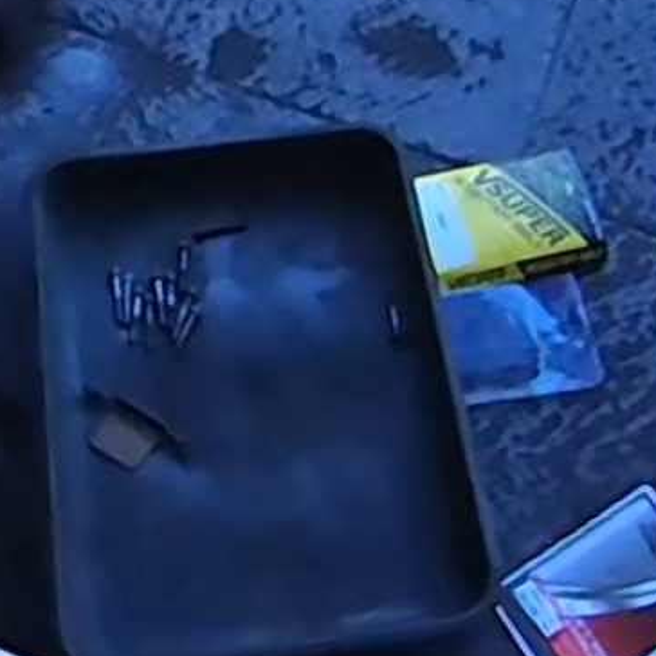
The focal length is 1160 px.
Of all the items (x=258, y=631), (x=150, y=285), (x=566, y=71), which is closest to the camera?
(x=258, y=631)

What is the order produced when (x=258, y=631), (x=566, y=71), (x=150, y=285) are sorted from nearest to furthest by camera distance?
1. (x=258, y=631)
2. (x=150, y=285)
3. (x=566, y=71)

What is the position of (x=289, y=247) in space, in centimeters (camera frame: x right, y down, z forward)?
(-2.7, -5.6, 81.7)

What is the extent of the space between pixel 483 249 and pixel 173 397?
240mm

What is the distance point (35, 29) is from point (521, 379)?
1.479ft

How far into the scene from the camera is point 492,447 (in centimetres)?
80.0

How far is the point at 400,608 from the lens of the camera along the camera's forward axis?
722 mm

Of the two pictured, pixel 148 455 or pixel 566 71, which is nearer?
pixel 148 455

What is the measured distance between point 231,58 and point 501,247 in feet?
0.842

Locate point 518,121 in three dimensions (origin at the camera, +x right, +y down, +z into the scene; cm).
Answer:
(14.6, -15.8, 89.2)

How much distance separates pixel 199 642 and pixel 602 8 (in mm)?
574

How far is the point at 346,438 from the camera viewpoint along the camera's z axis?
780mm

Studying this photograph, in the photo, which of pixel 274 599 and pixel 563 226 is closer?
pixel 274 599

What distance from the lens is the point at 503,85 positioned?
899 millimetres

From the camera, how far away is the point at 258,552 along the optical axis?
29.53 inches

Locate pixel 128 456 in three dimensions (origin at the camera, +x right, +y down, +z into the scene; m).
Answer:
(-0.131, 0.084, 0.769)

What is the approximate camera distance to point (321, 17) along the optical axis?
903 mm

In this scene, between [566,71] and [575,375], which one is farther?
[566,71]

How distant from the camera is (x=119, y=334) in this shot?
795 mm

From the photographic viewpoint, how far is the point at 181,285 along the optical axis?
810 mm

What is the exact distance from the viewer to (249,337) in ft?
2.632

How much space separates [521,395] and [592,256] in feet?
0.368

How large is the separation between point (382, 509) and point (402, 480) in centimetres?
2.2
